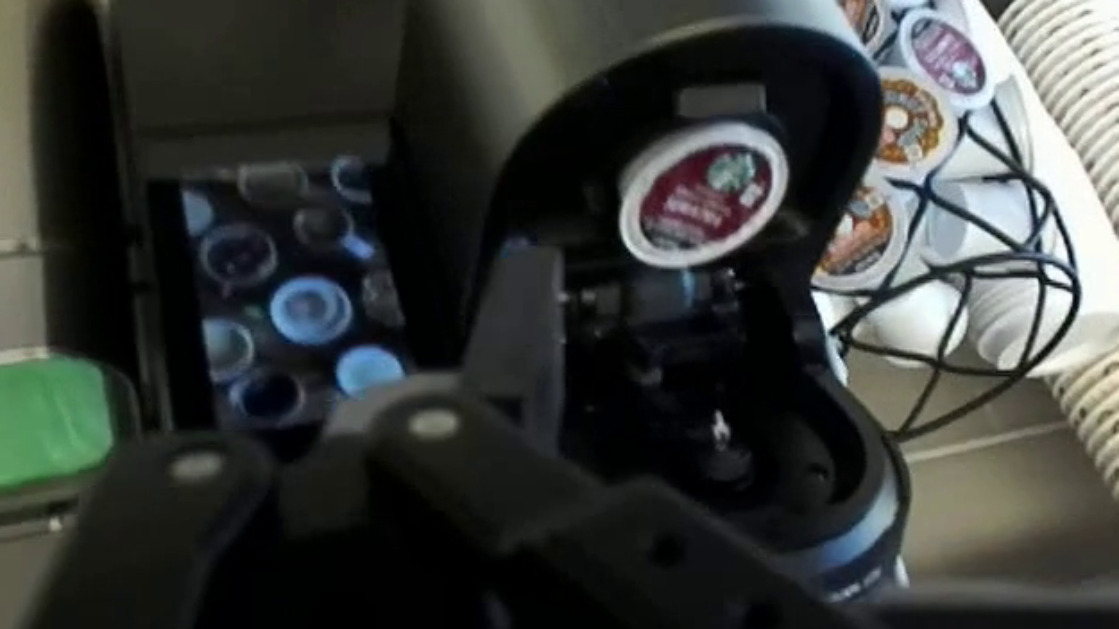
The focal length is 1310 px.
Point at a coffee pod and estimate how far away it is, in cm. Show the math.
Pixel: (704, 194)
Endpoints: (618, 214), (786, 176)
Span in pixels = √((786 - 618)² + (214 - 176)²) = 172 px
Physical span ≈ 4.9 cm
Distance = focal length · physical span / span in pixels = 1310 · 4.9 / 172 = 37.3 cm
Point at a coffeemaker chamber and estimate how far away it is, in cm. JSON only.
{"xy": [822, 140], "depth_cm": 39.1}
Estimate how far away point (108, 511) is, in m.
0.102
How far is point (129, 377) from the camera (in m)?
0.482
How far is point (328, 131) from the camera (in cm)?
42.9
